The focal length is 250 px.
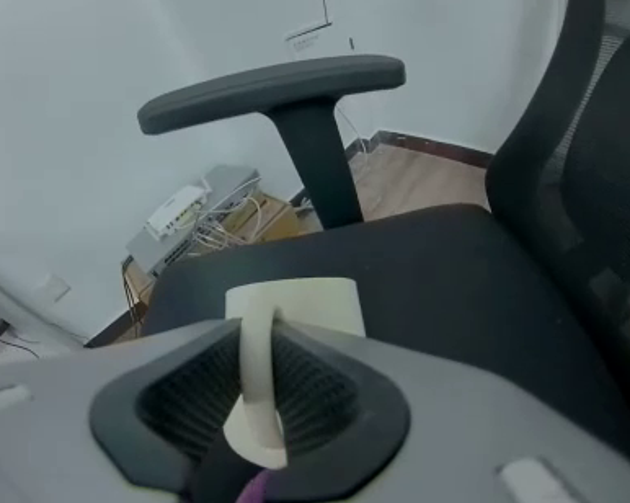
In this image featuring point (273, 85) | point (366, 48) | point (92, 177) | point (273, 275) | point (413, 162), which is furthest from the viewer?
point (413, 162)

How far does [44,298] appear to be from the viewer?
53.7 cm

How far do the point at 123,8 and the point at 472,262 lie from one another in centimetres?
93.5

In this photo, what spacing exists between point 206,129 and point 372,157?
2.709ft

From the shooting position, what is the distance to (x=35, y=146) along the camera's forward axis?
0.347 meters

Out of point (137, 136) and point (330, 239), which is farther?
point (137, 136)

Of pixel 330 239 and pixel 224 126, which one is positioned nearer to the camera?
pixel 330 239

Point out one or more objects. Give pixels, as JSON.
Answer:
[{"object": "cream cup", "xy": [297, 309]}]

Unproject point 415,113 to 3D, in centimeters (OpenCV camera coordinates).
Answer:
(46.7, -57.8, 97.1)

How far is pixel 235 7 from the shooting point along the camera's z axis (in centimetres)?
50.3

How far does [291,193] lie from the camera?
101.3cm

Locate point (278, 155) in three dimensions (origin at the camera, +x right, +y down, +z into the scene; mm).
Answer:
(-134, -368, 896)

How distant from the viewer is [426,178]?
3.432 feet

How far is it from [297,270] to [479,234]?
208 millimetres

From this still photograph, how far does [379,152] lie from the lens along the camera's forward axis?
120.2 centimetres

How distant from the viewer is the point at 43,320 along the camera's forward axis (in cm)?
55.4

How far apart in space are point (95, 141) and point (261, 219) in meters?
0.554

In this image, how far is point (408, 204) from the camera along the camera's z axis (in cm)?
99.4
